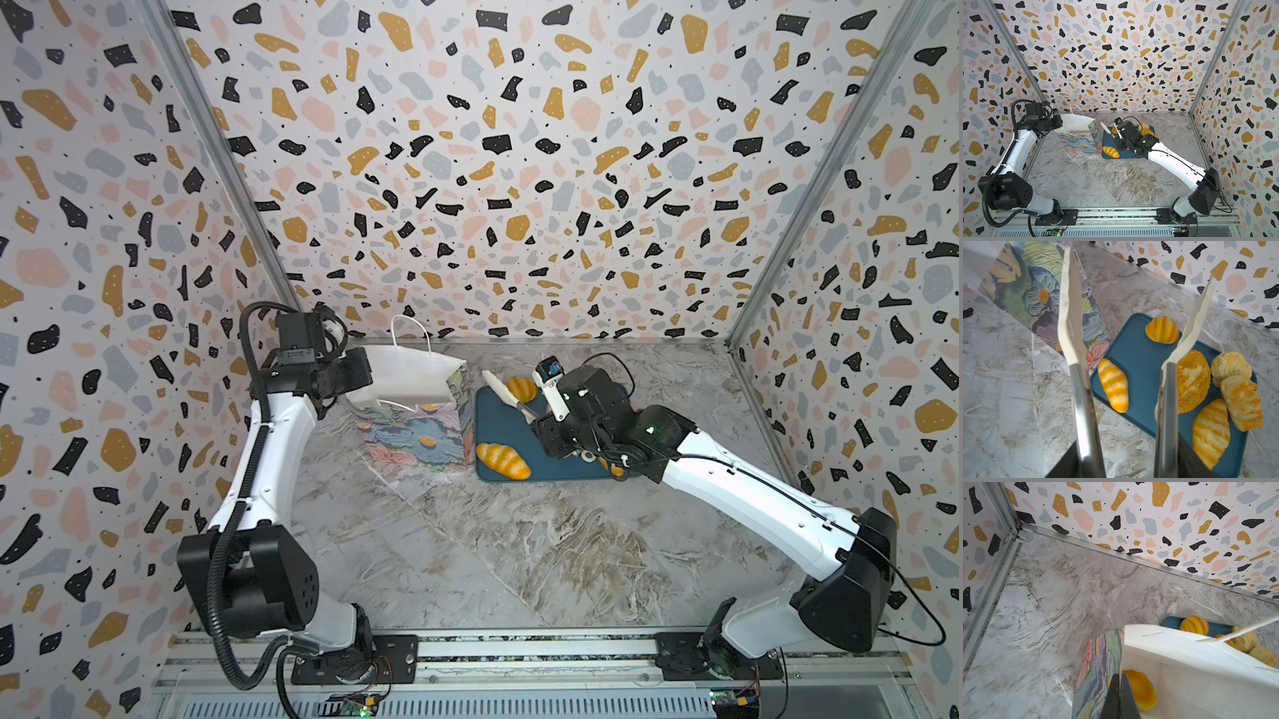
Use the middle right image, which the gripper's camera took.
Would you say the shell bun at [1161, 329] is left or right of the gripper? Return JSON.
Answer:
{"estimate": "right"}
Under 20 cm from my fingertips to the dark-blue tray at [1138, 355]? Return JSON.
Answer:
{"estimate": false}
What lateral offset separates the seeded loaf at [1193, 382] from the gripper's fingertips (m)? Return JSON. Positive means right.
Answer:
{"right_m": 0.138}
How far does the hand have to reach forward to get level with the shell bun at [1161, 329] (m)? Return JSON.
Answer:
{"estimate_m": 0.278}
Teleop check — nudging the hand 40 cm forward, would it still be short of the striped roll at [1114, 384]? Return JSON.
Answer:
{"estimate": false}
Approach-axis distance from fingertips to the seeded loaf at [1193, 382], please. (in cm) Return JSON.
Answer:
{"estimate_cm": 17.0}
